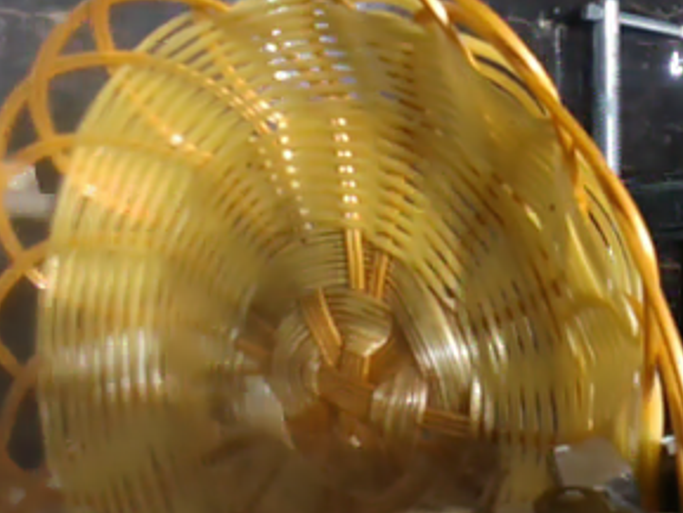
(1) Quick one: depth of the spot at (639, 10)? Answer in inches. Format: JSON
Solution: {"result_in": 23.5}
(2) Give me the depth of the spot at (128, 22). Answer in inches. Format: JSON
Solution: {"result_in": 17.3}
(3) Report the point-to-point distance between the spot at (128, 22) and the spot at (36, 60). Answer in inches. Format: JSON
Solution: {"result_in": 1.6}
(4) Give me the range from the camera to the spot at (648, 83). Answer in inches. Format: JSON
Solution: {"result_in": 23.7}
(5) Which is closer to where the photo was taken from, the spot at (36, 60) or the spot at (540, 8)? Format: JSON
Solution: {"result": "spot at (36, 60)"}
